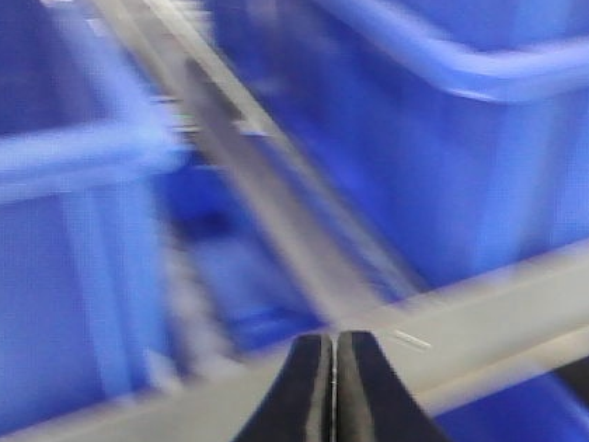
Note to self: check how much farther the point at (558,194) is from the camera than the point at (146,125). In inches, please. 5.5 in.
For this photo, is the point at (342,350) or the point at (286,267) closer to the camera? The point at (342,350).
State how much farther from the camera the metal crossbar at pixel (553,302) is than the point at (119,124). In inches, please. 8.1 in.
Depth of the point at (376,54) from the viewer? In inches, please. 18.3 in.
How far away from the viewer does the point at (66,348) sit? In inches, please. 13.9 in.
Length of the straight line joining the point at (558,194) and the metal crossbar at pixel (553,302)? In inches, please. 4.1 in.
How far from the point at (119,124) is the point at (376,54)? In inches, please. 8.6 in.
